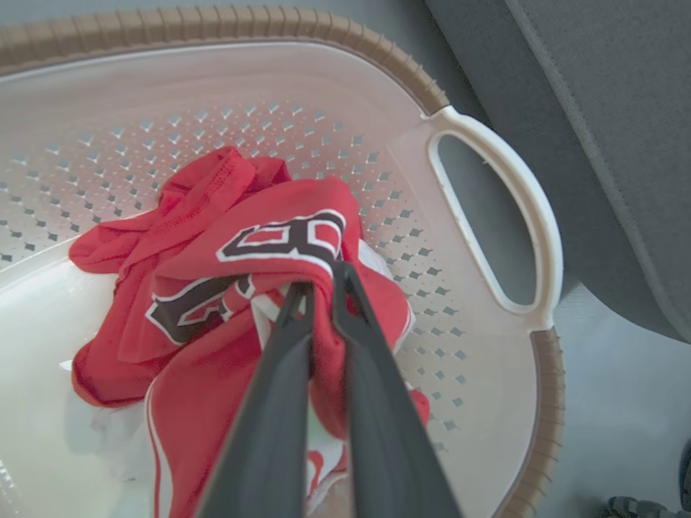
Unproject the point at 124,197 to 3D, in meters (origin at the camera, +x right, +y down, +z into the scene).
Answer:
(-0.132, -0.037, 0.203)

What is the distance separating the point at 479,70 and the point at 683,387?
1.798 feet

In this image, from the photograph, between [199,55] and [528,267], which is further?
[528,267]

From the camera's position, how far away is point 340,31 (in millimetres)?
142

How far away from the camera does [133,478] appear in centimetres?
21.2

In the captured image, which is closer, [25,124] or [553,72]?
[25,124]

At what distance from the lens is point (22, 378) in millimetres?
200

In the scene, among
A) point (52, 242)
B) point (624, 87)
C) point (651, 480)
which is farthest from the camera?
point (651, 480)

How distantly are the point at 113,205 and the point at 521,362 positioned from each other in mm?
241

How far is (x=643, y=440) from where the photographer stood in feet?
1.45

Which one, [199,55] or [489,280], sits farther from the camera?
[489,280]

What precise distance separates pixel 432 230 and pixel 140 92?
153 mm

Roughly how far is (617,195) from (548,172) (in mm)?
58

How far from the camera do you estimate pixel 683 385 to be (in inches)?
19.75

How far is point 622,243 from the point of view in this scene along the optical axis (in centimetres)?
27.9

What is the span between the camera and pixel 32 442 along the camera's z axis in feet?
0.65

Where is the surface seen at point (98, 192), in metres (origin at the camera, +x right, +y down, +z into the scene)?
(-0.136, -0.037, 0.186)

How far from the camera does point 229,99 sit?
167 mm

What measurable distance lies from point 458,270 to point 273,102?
0.434 ft

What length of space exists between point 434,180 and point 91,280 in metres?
0.22

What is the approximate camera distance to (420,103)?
0.16 m

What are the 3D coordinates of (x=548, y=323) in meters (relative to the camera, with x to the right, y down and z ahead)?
(0.093, 0.030, 0.163)

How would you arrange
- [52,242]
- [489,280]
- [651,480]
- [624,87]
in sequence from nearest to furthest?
[489,280]
[52,242]
[624,87]
[651,480]
